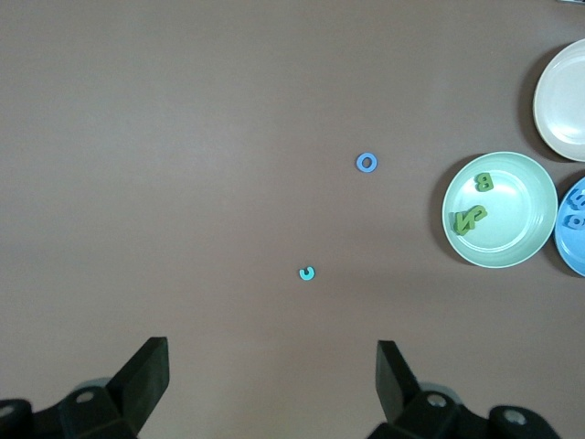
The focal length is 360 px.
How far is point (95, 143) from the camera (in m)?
0.594
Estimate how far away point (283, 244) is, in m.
0.621
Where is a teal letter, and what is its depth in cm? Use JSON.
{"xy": [307, 273], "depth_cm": 62.7}
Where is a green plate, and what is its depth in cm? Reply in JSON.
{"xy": [513, 240], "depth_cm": 62.4}
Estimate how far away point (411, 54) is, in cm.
58.8
